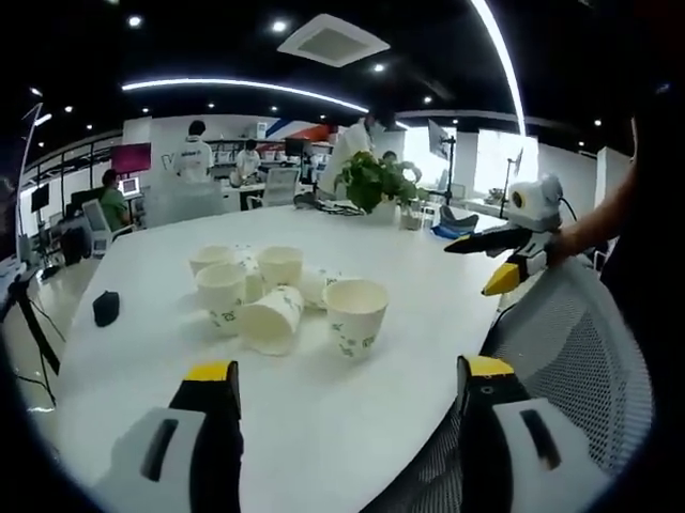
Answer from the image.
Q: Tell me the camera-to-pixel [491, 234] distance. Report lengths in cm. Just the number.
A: 29.9
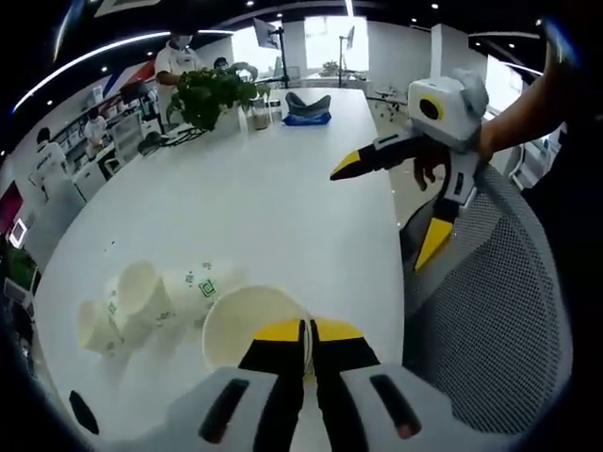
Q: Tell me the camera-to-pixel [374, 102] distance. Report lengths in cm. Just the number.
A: 386.6
